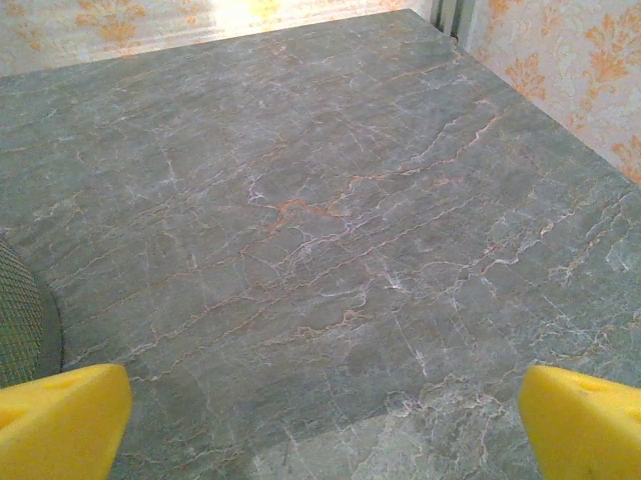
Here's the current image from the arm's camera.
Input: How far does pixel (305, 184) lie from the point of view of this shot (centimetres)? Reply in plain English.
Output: Maybe 24.7 centimeters.
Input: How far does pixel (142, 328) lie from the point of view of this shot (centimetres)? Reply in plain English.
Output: Maybe 18.5 centimeters.
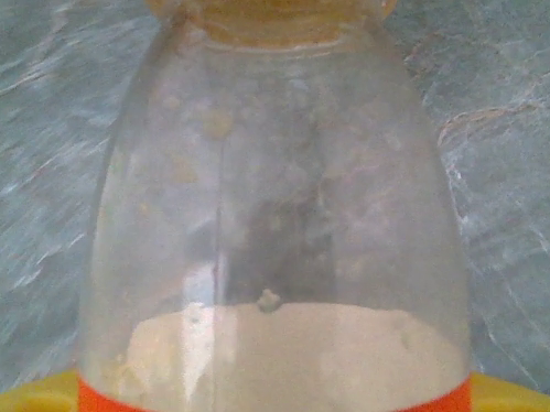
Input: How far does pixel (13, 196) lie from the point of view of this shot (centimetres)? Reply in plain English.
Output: Maybe 14.5 centimeters.
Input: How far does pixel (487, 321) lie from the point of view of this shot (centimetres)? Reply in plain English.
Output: Maybe 12.6 centimeters.
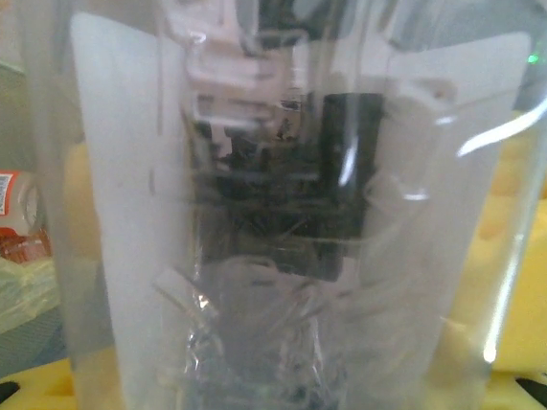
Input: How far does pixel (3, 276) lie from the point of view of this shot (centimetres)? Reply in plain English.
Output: Maybe 19.2 centimeters.
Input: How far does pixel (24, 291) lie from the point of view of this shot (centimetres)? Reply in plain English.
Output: Maybe 19.6 centimeters.
